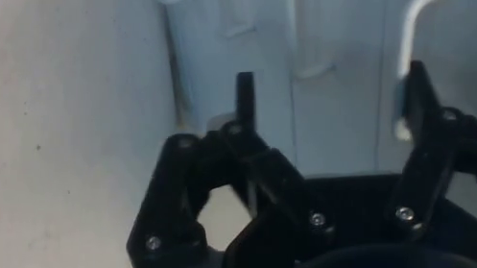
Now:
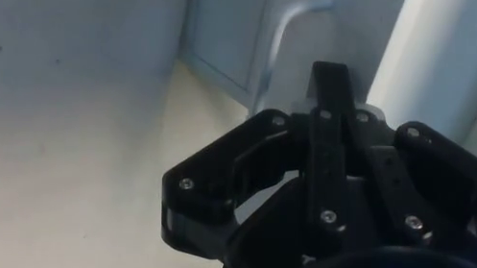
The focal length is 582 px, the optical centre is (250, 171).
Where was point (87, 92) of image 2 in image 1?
[83, 173]
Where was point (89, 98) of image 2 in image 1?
[88, 178]
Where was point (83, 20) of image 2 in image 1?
[55, 104]
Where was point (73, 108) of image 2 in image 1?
[71, 190]
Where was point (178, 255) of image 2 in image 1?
out of view
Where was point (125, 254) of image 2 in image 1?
out of view
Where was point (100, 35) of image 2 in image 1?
[79, 115]
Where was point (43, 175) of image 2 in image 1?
[57, 258]
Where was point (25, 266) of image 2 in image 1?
out of view
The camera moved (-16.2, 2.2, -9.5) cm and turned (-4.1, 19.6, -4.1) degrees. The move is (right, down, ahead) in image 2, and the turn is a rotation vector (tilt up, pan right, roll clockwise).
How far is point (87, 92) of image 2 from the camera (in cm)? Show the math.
Same point in image 1: (83, 173)
Lens distortion: small
Without the rotation = (83, 173) rotated by (4.1, -19.6, 4.1) degrees = (-166, 105)
Shift in x = -166 - 87 = -253 px
Pixels from centre = -166 - 250 = -416 px
Depth = (focal length * move right - pixels from centre * move ahead) / shift = (582 * (-16.2) - (-416) * (-9.5)) / (-253) = (-9428.4 - 3952) / (-253) = -13380.4 / (-253) = 52.9 cm
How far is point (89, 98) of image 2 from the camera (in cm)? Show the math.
Same point in image 1: (88, 178)
Lens distortion: small
Without the rotation = (88, 178) rotated by (4.1, -19.6, 4.1) degrees = (-159, 112)
Shift in x = -159 - 89 = -248 px
Pixels from centre = -159 - 250 = -409 px
Depth = (focal length * move right - pixels from centre * move ahead) / shift = (582 * (-16.2) - (-409) * (-9.5)) / (-248) = (-9428.4 - 3885.5) / (-248) = -13313.9 / (-248) = 53.7 cm
